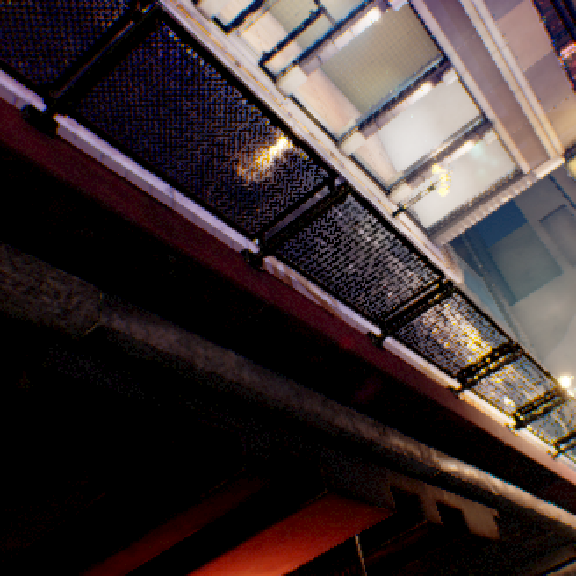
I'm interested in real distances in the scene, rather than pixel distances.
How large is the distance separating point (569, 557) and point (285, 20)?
20.2 m

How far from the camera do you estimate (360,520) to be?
25.4ft

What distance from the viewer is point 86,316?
491 centimetres

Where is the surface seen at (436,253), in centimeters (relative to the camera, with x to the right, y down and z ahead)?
(561, -130, 2035)

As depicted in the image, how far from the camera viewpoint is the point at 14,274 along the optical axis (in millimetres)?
4587

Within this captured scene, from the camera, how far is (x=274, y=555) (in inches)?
314

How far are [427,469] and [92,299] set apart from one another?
5.86 m

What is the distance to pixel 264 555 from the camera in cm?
790

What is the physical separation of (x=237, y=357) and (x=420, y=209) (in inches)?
667

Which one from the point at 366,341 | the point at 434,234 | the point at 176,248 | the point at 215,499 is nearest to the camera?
the point at 176,248

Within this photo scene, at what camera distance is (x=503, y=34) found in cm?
1469

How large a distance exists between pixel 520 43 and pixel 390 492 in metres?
13.3

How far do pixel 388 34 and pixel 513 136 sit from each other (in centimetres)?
780

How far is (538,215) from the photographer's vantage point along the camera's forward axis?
29.5 meters

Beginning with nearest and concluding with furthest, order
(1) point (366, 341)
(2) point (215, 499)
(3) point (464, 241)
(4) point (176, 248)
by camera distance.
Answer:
1. (4) point (176, 248)
2. (2) point (215, 499)
3. (1) point (366, 341)
4. (3) point (464, 241)

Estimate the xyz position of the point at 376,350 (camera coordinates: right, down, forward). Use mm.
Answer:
(1180, 786, 7221)

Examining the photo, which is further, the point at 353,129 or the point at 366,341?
the point at 353,129

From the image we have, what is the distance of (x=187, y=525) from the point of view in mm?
6650

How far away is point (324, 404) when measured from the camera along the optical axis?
277 inches

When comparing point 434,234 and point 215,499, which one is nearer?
point 215,499

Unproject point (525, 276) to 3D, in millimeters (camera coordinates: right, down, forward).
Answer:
(14996, -723, 33419)

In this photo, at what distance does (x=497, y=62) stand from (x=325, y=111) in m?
6.11

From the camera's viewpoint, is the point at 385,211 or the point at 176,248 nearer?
the point at 176,248
